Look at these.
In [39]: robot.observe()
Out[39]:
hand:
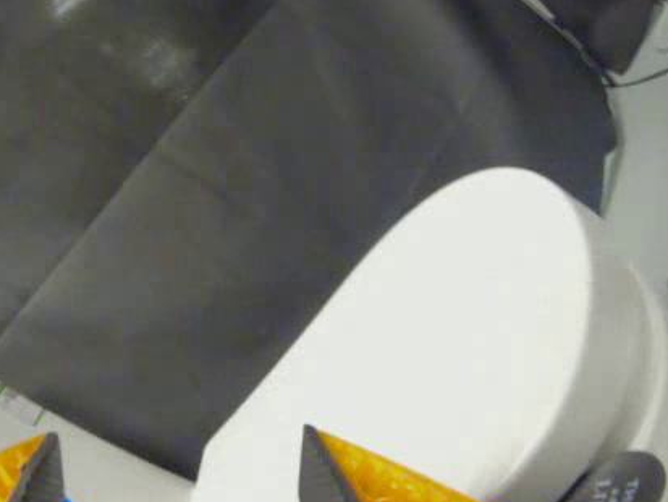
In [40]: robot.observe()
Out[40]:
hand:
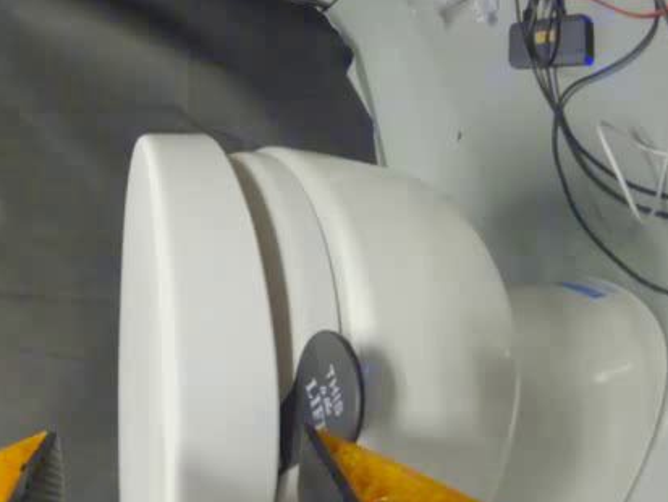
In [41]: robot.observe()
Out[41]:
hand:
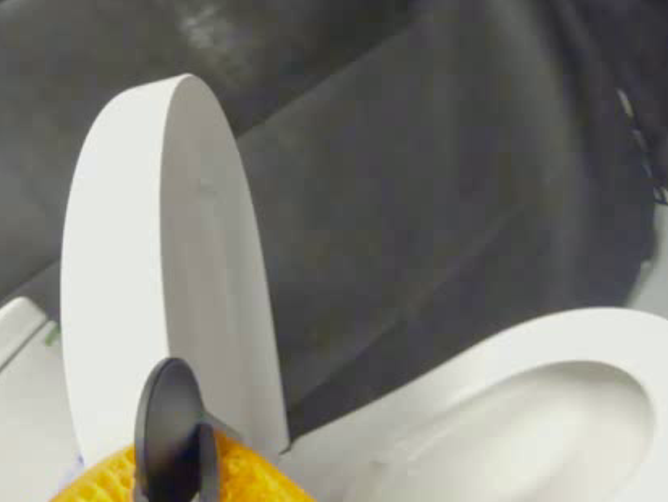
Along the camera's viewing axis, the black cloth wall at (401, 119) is 0.752 m out.
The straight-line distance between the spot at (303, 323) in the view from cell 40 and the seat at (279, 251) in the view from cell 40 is 0.029 m.
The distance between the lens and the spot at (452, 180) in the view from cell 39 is 0.817 m.
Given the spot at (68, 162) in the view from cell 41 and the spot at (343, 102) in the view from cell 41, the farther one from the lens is the spot at (343, 102) in the view from cell 41.
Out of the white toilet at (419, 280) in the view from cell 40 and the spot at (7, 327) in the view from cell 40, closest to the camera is the white toilet at (419, 280) in the view from cell 40.
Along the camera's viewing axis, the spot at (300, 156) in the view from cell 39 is 0.731 m out.
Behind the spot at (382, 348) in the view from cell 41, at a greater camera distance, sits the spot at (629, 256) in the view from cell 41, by 0.138 m.
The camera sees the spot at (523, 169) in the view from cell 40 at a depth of 0.522 m.
